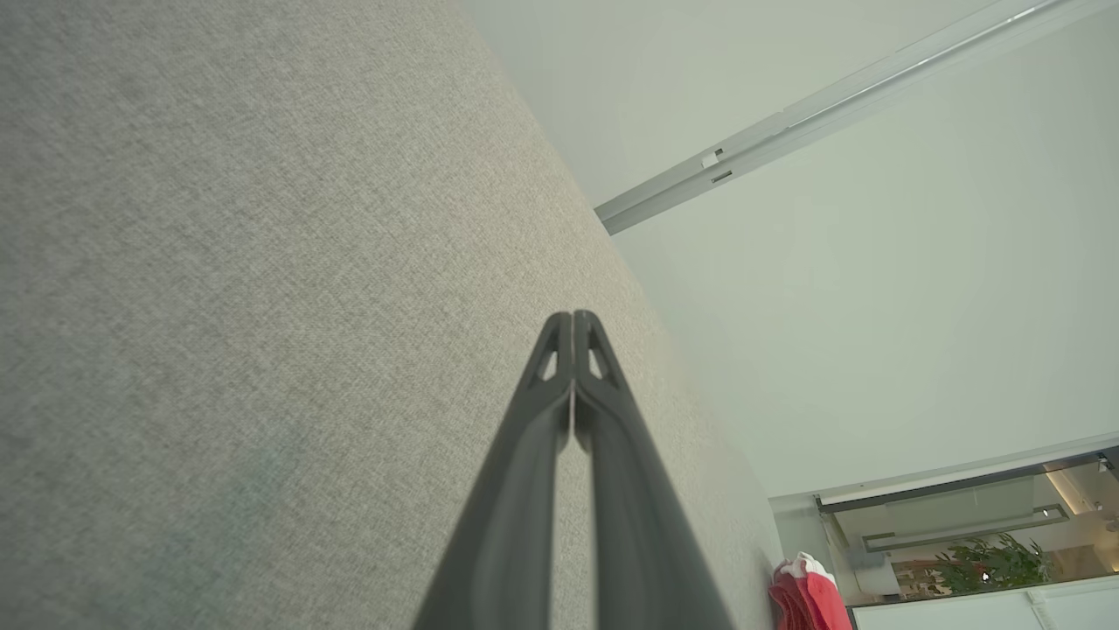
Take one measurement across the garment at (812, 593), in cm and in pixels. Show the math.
True size ≈ 6.7 cm
Endpoints: (775, 602), (837, 588)
Size in pixels = √((837 - 775)² + (602 - 588)²) = 64 px
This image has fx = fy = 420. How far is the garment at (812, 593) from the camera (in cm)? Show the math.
Depth = focal length × true size / size in pixels = 420 × 6.7 / 64 = 44.0 cm
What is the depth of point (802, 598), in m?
0.434
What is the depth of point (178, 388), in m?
0.117
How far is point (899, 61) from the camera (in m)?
0.556
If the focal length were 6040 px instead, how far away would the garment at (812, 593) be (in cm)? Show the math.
Depth = focal length × true size / size in pixels = 6040 × 6.7 / 64 = 632.3 cm
